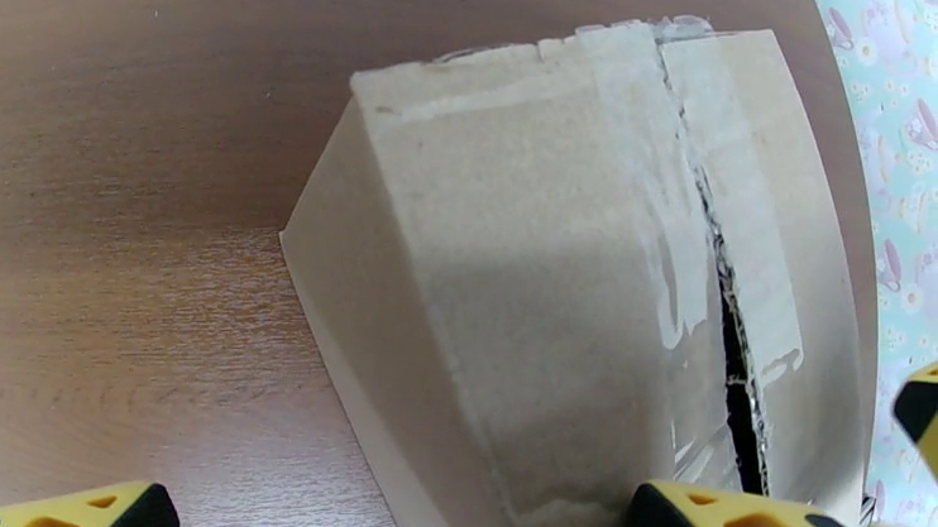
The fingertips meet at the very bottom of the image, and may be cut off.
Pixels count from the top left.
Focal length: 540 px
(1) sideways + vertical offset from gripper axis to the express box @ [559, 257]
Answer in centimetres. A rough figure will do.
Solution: Shift 2 centimetres right and 4 centimetres up.
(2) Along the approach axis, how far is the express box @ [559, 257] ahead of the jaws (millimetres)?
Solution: About 17 millimetres, forward only.
